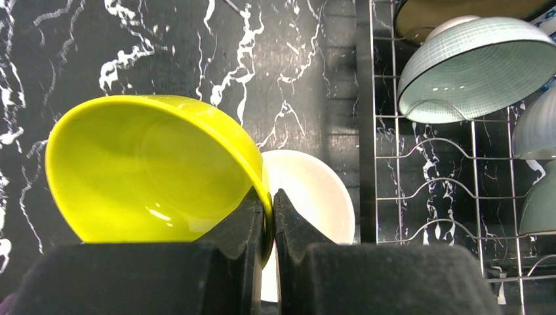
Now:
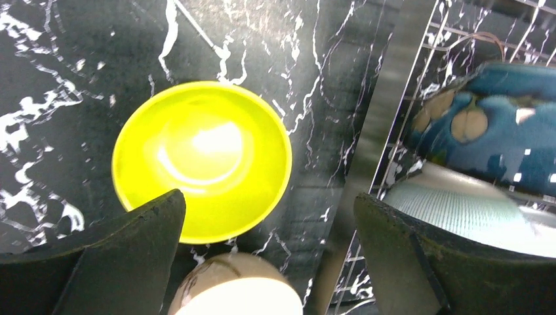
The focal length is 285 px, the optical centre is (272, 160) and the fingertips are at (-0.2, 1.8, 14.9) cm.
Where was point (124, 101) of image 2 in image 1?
[181, 49]
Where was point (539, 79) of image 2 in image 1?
out of view
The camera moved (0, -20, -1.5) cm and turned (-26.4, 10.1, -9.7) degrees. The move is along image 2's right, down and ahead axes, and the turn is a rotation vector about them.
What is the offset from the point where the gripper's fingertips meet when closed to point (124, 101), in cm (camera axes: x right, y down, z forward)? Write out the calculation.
In image 1: (181, 49)
Lens distortion: small
Corrected for the turn = (181, 49) rotated by (26.4, -10.1, 9.7) degrees = (113, -207)
Shift in y = -207 - 101 = -308 px
Pixels from centre = -207 - 160 = -367 px
Depth = (focal length × move down - pixels from centre × move ahead) / shift = (285 × (-20) - (-367) × (-1.5)) / (-308) = (-5700 - 550.5) / (-308) = -6250.5 / (-308) = 20.3 cm
Right of the camera ≈ -10.7 cm
Down from the camera ≈ -4.2 cm
Offset = (right, down, depth) - fingertips = (-10.7, -4.2, 20.3) - (-0.2, 1.8, 14.9) = (-10.5, -6.0, 5.4) cm
Between the fingers? no
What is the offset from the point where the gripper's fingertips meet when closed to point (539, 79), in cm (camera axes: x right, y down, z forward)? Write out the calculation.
In image 1: out of view, so can't triangulate
Depth ≈ 15.3 cm
Right of the camera ≈ 14.6 cm
Down from the camera ≈ -4.4 cm
Offset = (right, down, depth) - fingertips = (14.6, -4.4, 15.3) - (-0.2, 1.8, 14.9) = (14.8, -6.2, 0.4) cm
Between the fingers? no
